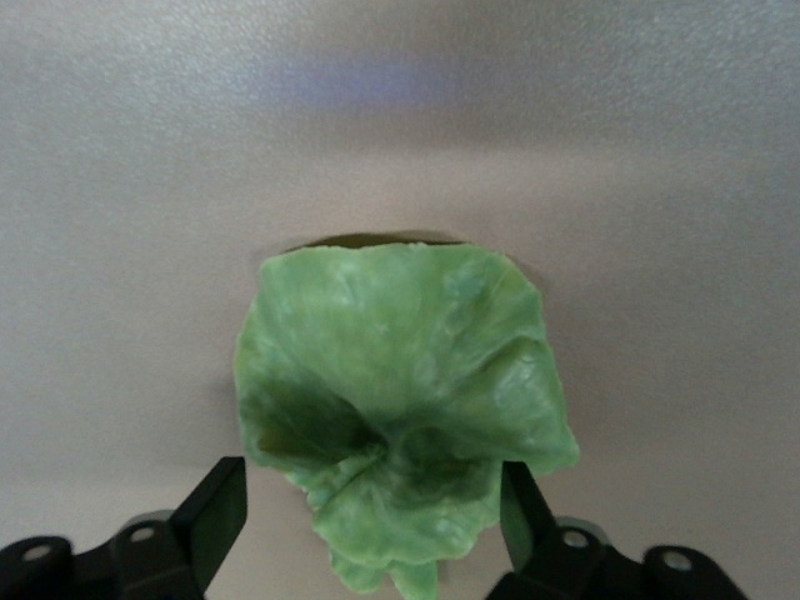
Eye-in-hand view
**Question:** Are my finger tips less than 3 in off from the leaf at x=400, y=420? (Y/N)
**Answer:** Y

